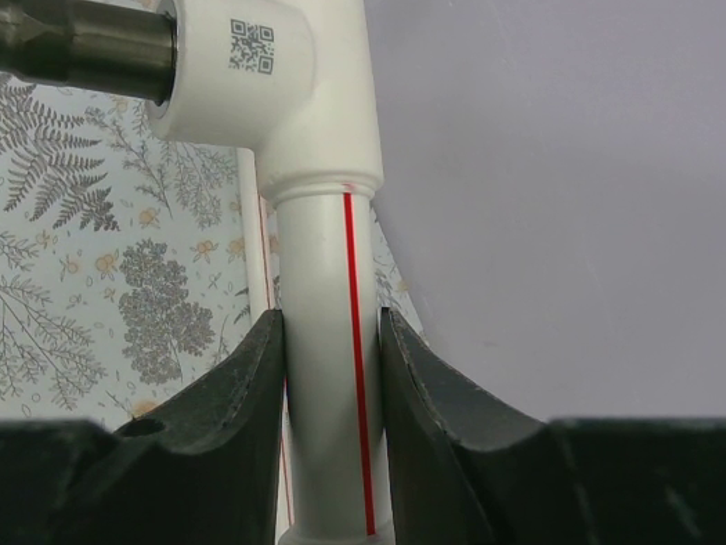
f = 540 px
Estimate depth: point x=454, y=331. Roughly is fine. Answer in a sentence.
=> Seen from the camera, point x=454, y=331 lies at a depth of 0.70 metres.
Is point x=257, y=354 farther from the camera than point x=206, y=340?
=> no
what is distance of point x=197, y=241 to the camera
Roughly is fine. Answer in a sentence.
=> Point x=197, y=241 appears at a camera distance of 0.52 metres.
